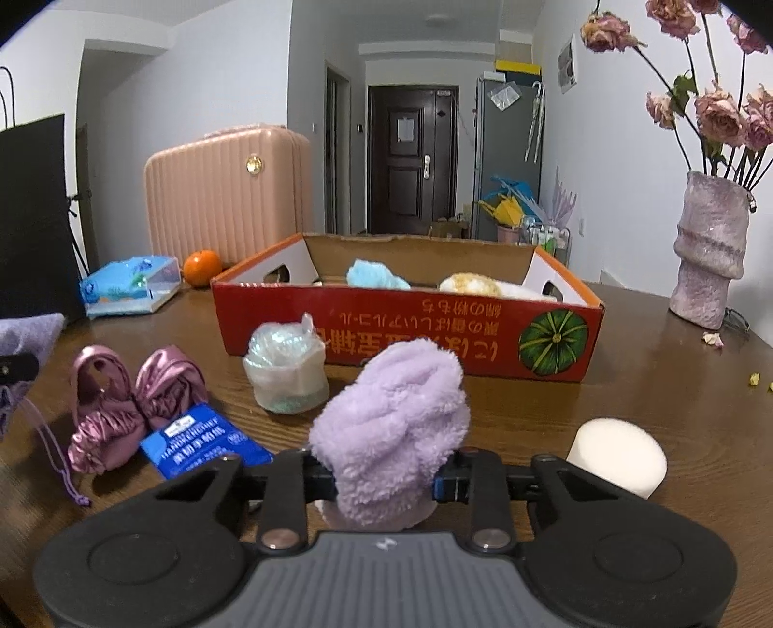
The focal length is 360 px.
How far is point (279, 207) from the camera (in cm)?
49.6
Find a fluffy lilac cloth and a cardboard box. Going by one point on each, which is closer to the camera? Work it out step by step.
Fluffy lilac cloth: at (385, 437), depth ≈ 9.5 cm
Cardboard box: at (497, 336), depth ≈ 26.5 cm
Compare the depths: 9.5 < 26.5
Answer: fluffy lilac cloth
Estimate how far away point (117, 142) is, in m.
2.490
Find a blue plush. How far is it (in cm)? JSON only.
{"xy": [363, 273], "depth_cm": 30.2}
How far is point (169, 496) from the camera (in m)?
0.067
